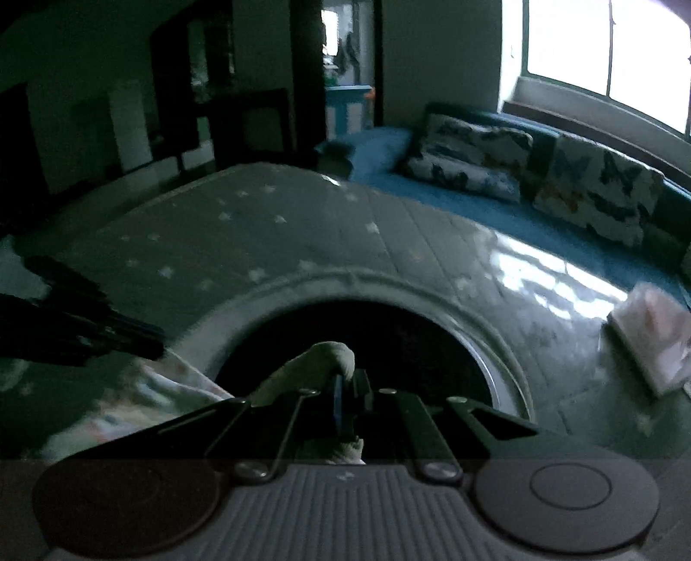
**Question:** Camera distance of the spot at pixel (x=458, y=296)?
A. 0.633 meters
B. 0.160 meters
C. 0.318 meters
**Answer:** C

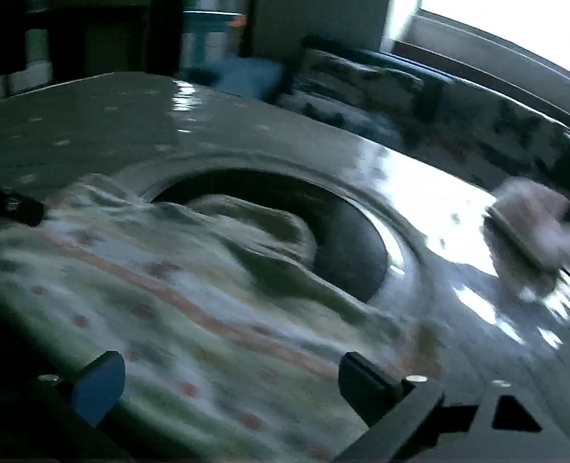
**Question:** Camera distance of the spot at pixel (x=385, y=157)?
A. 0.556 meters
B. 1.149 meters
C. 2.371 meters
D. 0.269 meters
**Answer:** A

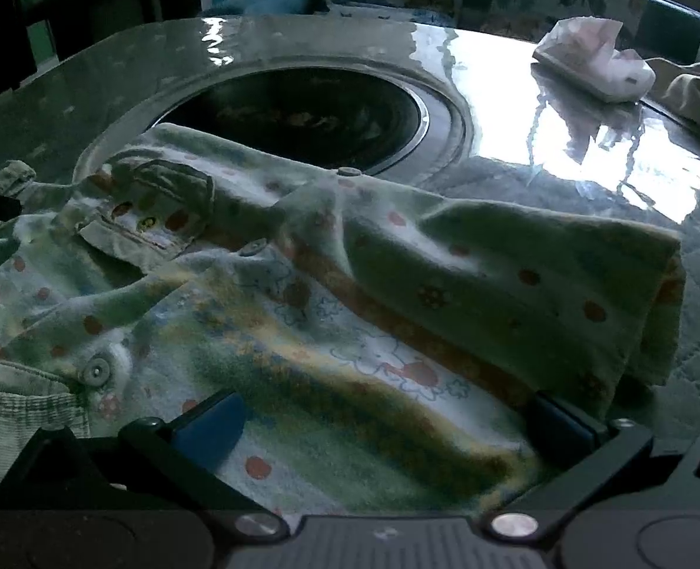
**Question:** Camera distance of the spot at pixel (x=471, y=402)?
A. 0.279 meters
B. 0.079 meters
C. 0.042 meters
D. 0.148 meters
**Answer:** D

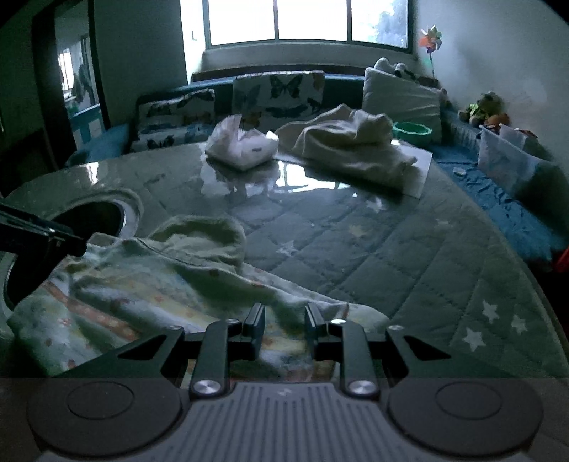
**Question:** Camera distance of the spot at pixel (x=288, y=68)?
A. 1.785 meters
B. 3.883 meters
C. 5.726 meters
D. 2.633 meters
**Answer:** A

